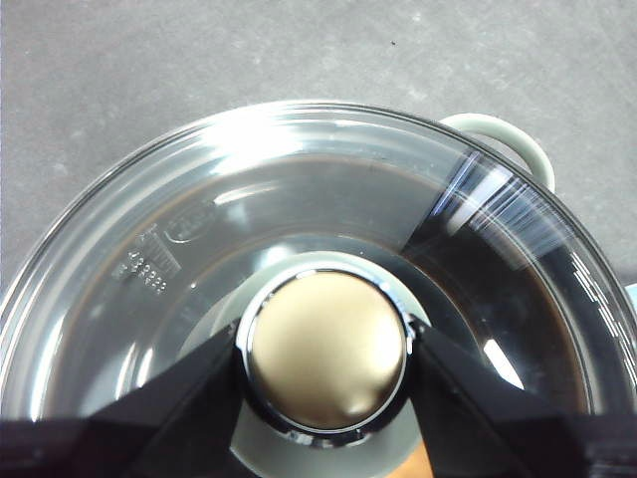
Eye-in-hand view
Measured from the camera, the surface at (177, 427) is 9 centimeters away.
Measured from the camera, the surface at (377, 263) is 22 centimeters away.
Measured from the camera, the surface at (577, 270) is 19 centimeters away.
